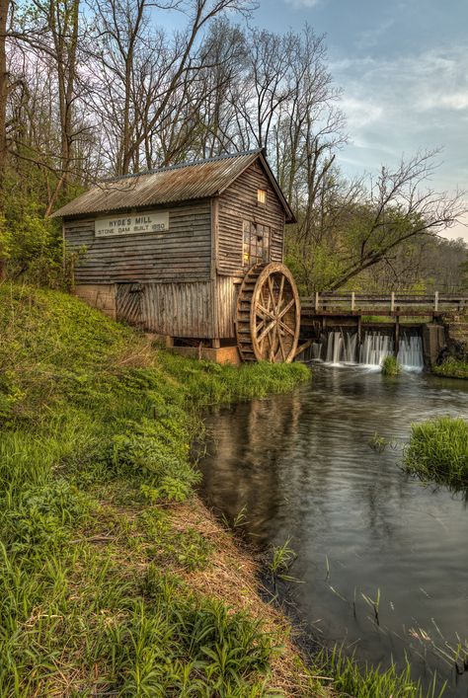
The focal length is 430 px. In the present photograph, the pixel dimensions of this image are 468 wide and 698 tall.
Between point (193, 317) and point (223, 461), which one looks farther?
point (193, 317)

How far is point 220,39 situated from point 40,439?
27208 millimetres

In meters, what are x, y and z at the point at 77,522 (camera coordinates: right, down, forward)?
(-1.23, 1.37, 3.41)

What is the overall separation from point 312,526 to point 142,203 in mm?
11134

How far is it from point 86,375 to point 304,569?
459 cm

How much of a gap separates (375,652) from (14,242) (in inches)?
531

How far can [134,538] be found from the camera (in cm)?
336

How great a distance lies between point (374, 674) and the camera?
8.29 feet

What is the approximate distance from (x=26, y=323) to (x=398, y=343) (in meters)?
13.7

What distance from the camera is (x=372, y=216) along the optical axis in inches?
830

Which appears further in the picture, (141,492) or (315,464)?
(315,464)

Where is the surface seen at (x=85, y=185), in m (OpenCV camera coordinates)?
(-6.29, -6.94, 18.36)

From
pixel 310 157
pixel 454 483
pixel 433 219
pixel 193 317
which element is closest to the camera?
pixel 454 483

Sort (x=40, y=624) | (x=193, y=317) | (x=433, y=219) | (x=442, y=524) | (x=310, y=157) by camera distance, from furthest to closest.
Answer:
(x=310, y=157) → (x=433, y=219) → (x=193, y=317) → (x=442, y=524) → (x=40, y=624)

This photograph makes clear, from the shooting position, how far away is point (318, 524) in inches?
177

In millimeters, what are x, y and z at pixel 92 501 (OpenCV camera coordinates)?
(-1219, 1308, 3732)

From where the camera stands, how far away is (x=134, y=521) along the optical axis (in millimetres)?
3617

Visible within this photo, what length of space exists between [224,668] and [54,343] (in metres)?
7.04

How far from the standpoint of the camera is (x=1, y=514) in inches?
127

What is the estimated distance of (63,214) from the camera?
1511 cm

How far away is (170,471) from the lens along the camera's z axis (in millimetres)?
4719

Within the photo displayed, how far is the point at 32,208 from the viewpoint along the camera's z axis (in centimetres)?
1257

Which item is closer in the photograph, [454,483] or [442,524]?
[442,524]
